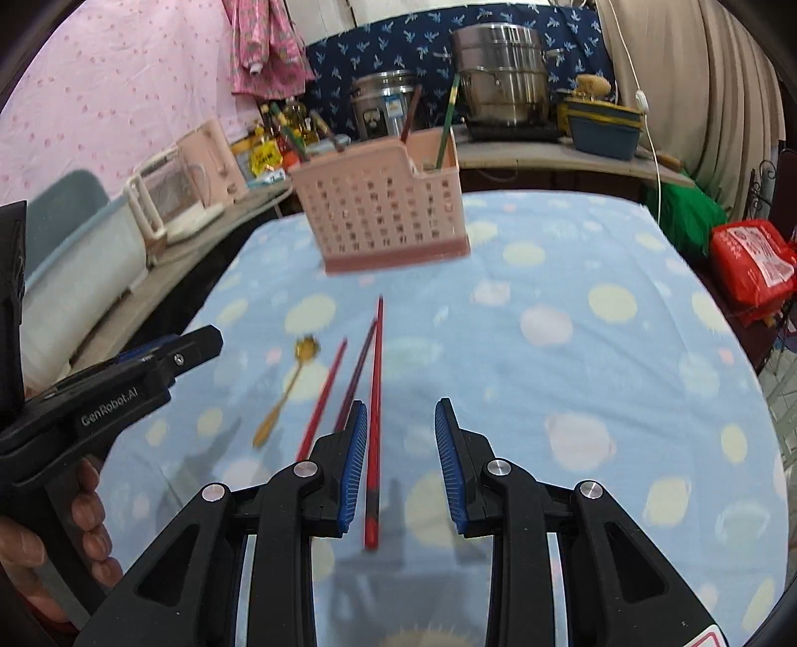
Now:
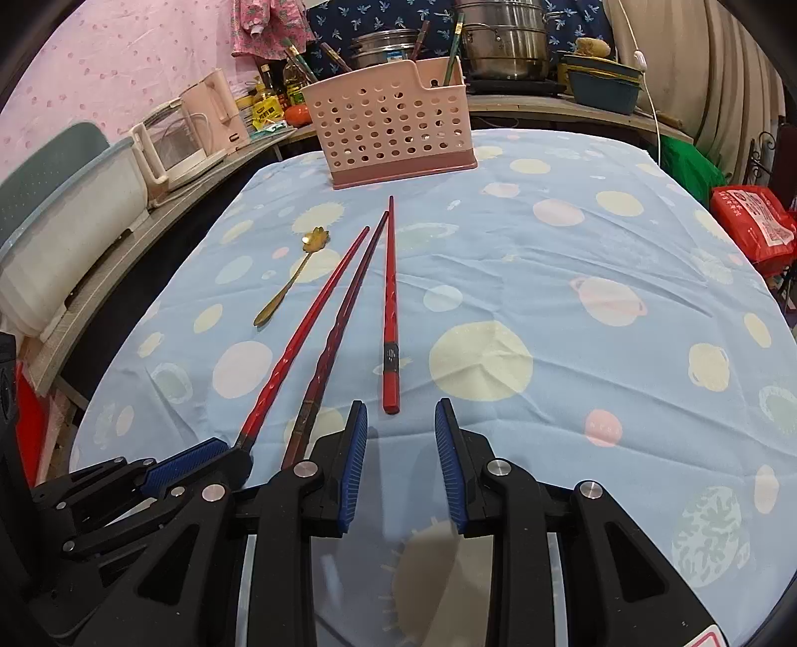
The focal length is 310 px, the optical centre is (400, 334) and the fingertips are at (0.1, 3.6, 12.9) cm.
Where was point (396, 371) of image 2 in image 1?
[377, 515]
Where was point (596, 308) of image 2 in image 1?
[565, 454]
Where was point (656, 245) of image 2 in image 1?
[642, 363]
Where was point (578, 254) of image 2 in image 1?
[558, 385]
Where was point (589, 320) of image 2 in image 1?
[556, 467]
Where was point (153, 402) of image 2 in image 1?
[167, 497]
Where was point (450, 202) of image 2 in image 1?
[438, 310]
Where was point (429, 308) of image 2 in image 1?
[407, 451]
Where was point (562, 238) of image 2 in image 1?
[545, 363]
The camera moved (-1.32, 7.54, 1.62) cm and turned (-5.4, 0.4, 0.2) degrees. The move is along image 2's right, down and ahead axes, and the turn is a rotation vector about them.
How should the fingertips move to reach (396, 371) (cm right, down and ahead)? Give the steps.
Same point in image 1: (377, 515)
Lens distortion: too large to triangulate
Estimated depth ~ 15.7 cm
Right of the camera = (x - centre x) * depth / focal length = (396 - 400) * 15.7 / 310 = -0.2 cm
Down from the camera = (y - centre y) * depth / focal length = (371 - 334) * 15.7 / 310 = 1.9 cm
Offset = (right, down, depth) - fingertips = (-0.2, 1.9, 15.7) - (0.1, 3.6, 12.9) = (-0.3, -1.7, 2.8) cm
Between the fingers? no
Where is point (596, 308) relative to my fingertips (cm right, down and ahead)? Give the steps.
Same point in image 1: (565, 454)
Lens distortion: too large to triangulate
Estimated depth ~ 15.7 cm
Right of the camera ~ 11.6 cm
Down from the camera ~ -1.5 cm
Offset = (right, down, depth) - fingertips = (11.6, -1.5, 15.7) - (0.1, 3.6, 12.9) = (11.5, -5.1, 2.8) cm
Between the fingers? no
